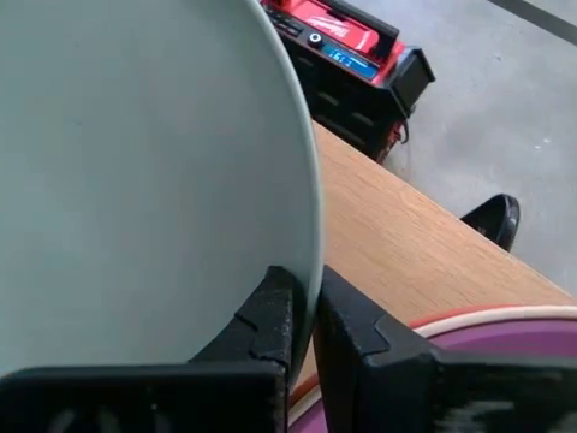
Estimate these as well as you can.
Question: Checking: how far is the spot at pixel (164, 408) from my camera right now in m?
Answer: 0.035

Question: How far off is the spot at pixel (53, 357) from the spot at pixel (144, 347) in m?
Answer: 0.035

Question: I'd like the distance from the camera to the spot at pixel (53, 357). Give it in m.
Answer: 0.127

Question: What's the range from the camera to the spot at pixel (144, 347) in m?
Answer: 0.121

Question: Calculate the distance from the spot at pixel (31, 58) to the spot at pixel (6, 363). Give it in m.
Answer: 0.104

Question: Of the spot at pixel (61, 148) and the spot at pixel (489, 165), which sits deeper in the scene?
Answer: spot at pixel (489, 165)

